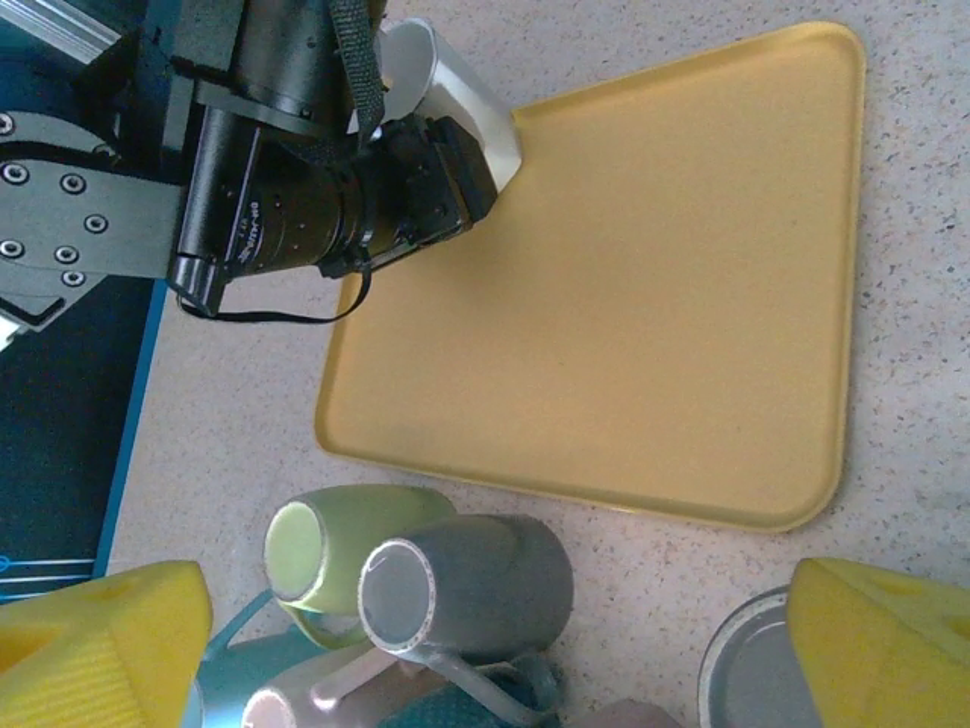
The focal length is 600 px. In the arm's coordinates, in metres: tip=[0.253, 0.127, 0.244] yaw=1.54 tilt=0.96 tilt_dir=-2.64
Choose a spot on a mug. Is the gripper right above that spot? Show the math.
Mug: pixel (455, 84)
Spot straight below the gripper: (793, 574)
Error right in the image ≈ -0.121 m
Error up in the image ≈ 0.275 m
Image right, in the arm's axes = (cos(yaw), sin(yaw)) = (cos(1.54), sin(1.54)) = (0.031, 1.000)
Image up, in the arm's axes = (-sin(yaw), cos(yaw)) = (-1.000, 0.031)
Move = error right × image right + error up × image up = -0.121 × (0.031, 1.000) + 0.275 × (-1.000, 0.031) = (-0.279, -0.112) m
New position = tip + move = (0.253, 0.127) + (-0.279, -0.112) = (-0.026, 0.015) m
Distance to move = √((-0.279)² + (-0.112)²) = 0.301 m
Lined up (within 0.02 m)? 0.301 ≥ 0.02, so no
